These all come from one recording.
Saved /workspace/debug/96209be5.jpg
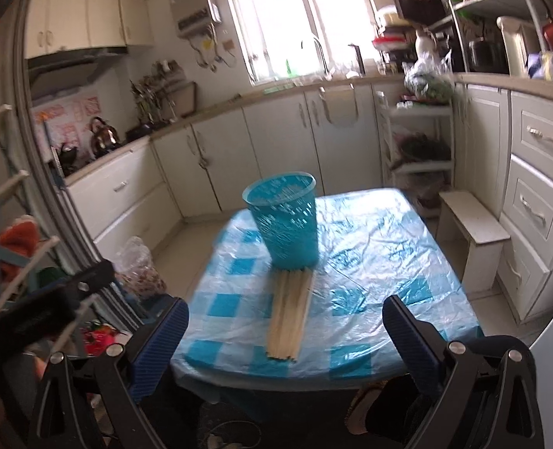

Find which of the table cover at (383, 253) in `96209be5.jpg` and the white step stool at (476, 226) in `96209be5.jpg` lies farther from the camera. white step stool
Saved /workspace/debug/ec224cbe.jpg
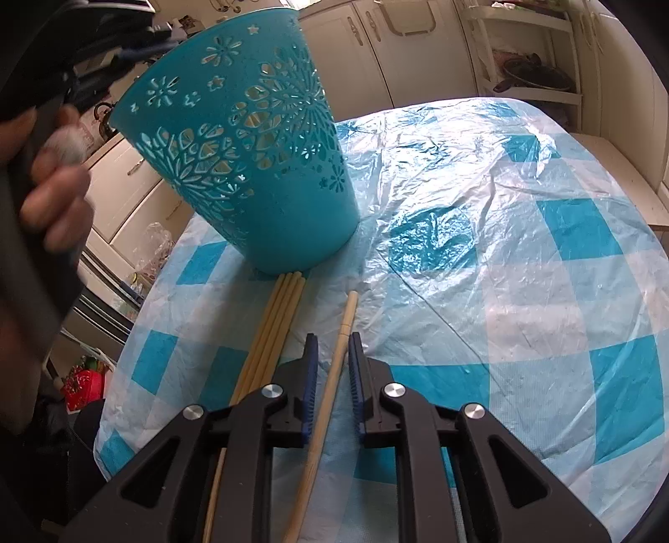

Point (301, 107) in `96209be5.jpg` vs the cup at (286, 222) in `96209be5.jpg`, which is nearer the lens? cup at (286, 222) in `96209be5.jpg`
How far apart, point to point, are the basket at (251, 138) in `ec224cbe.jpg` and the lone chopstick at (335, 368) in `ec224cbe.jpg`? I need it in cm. 11.9
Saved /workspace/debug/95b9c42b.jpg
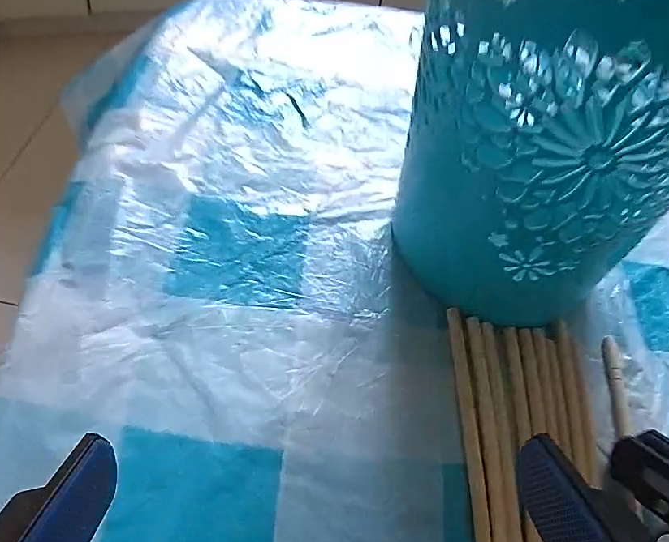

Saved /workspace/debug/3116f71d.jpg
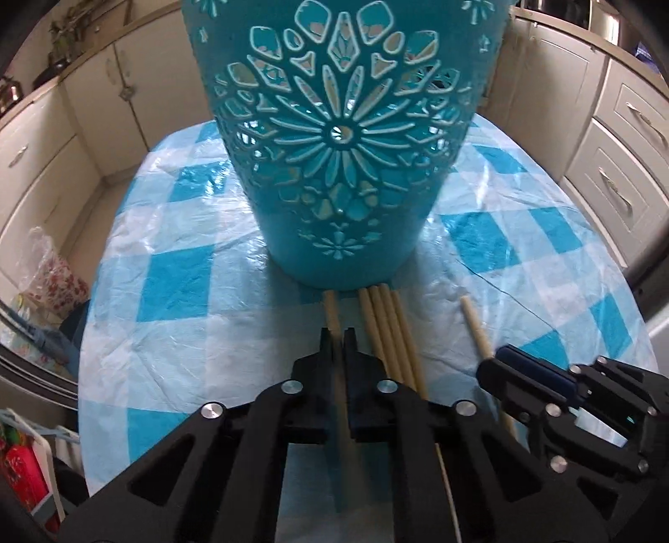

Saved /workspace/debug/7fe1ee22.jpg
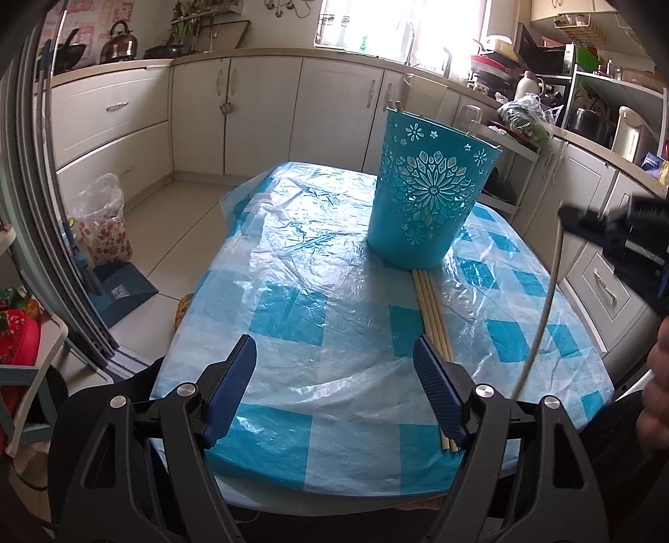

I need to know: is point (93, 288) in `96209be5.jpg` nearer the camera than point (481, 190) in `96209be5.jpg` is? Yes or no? yes
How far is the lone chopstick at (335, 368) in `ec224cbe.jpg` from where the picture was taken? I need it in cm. 12.4
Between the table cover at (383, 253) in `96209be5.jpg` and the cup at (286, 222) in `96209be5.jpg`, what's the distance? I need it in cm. 20.4
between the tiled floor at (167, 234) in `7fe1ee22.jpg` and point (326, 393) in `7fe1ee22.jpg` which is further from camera tiled floor at (167, 234) in `7fe1ee22.jpg`
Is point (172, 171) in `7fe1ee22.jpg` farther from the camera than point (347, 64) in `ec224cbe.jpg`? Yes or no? yes
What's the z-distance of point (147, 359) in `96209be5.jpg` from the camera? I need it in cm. 7.1
